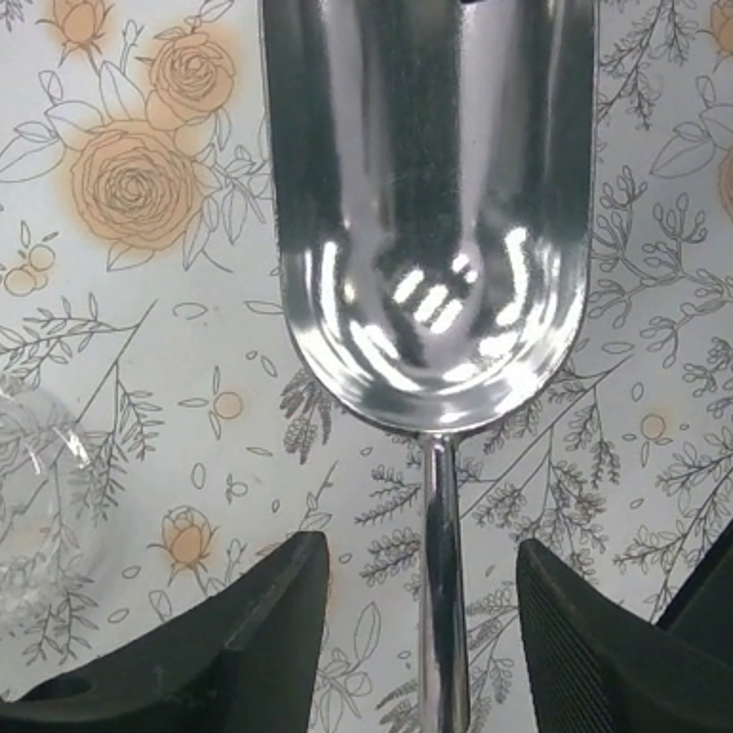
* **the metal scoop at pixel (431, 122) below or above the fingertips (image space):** Above.
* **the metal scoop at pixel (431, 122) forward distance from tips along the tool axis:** 54 millimeters.
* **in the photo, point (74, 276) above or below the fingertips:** Above.
